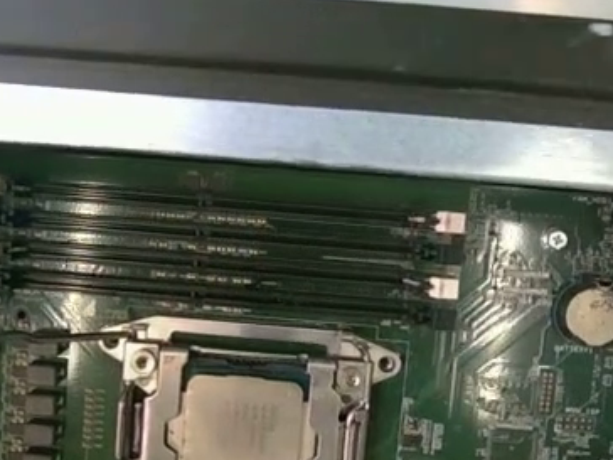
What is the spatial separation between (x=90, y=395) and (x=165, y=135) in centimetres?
17.4

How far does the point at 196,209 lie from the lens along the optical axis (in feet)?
0.736

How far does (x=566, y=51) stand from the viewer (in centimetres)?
7.7

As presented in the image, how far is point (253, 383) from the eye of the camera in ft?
0.726

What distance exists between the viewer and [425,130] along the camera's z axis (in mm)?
78

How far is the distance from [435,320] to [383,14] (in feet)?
0.529

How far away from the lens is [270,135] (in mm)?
77

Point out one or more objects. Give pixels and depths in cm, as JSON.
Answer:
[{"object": "round coin battery", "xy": [591, 314], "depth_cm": 23.0}, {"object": "cpu", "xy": [246, 428], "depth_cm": 22.2}]

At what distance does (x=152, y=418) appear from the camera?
0.220m

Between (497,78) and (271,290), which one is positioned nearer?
(497,78)

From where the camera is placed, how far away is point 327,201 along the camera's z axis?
0.227m

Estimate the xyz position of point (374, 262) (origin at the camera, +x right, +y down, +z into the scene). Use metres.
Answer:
(0.022, 0.011, 0.228)

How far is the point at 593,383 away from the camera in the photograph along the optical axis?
0.779 feet

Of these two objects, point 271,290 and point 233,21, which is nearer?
point 233,21

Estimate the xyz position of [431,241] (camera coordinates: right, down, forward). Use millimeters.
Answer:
(40, 4, 218)

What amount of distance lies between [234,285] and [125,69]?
0.155 m

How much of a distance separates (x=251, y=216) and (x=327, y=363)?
2.17 inches
